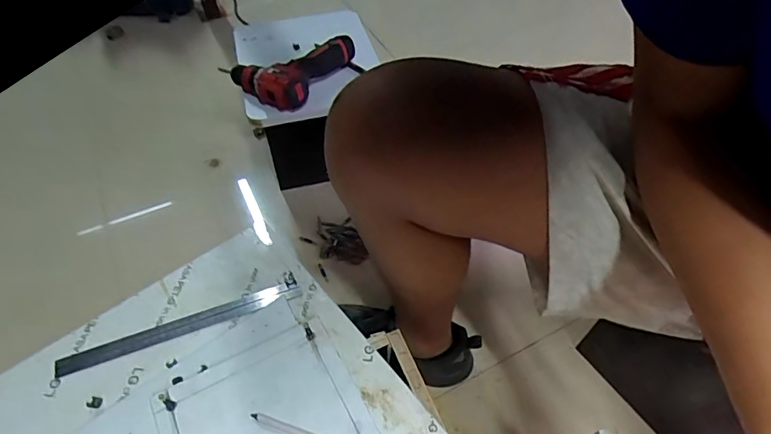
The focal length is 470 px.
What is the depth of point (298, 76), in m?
0.821
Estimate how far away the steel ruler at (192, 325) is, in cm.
60.8
